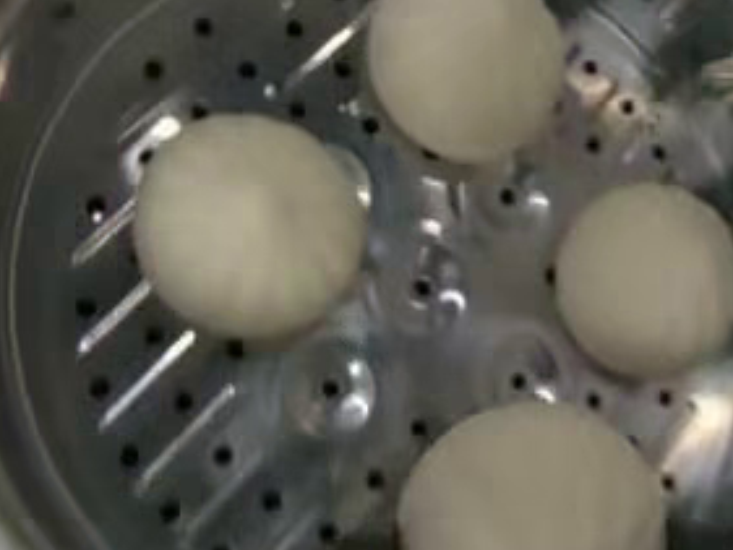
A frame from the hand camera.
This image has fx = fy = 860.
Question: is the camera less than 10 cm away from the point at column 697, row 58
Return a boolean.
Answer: False

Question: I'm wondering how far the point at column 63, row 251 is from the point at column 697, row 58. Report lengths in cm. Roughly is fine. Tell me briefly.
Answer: Around 24 cm, point to point.

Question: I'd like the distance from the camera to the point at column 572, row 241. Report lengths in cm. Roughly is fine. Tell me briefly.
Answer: Maybe 32 cm.

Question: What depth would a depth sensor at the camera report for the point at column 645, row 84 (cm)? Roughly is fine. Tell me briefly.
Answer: 34 cm, roughly.

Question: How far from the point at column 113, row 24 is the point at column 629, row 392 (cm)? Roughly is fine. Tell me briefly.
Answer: Just about 23 cm.

